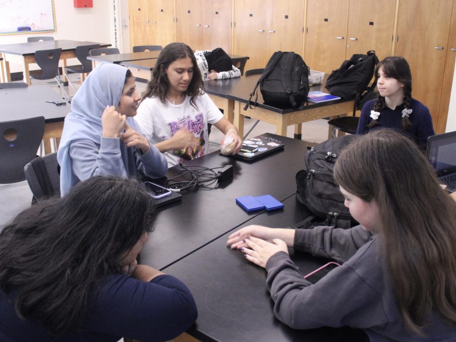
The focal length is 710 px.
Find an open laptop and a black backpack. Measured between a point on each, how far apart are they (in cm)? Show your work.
Open laptop: at (449, 157), depth: about 284.0 cm
Black backpack: at (324, 183), depth: about 231.8 cm
Gap across the image: about 55.6 cm
Depth gap = 284.0 - 231.8 = 52.2 cm
Total distance = sqrt(gap across the image^2 + depth gap^2) = sqrt(55.6^2 + 52.2^2) = 76.3 cm
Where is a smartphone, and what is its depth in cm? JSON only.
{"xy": [321, 272], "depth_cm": 203.8}
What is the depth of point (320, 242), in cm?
211.1
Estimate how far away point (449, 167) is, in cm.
284.7
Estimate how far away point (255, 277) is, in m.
2.014
